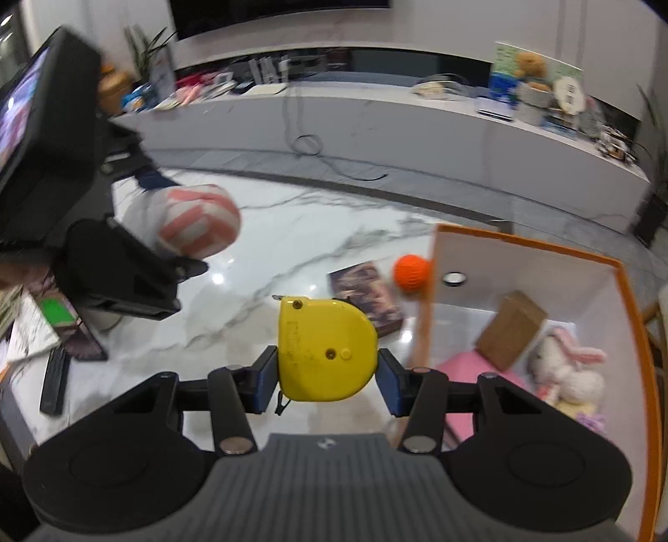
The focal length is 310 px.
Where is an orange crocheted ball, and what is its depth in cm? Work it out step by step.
Pixel: (411, 269)
Edges: (404, 291), (416, 255)
Apparent size = sqrt((416 - 404)^2 + (291 - 255)^2) = 38 px
Physical size ≈ 4.1 cm
Distance = focal length * physical size / apparent size = 310 * 4.1 / 38 = 33.4 cm
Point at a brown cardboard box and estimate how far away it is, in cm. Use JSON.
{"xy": [516, 324], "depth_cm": 23.7}
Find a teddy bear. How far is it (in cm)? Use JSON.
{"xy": [532, 70], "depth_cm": 77.8}
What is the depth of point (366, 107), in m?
1.076
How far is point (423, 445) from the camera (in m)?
0.057
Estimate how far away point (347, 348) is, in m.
0.121
